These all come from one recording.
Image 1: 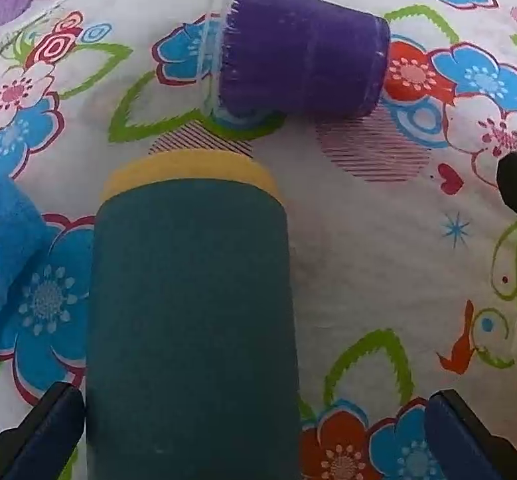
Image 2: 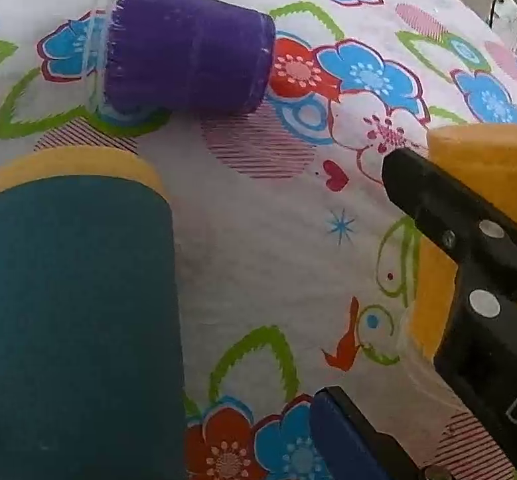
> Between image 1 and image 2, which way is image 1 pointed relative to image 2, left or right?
left
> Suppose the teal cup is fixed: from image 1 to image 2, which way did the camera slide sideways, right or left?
right
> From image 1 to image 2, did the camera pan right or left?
right
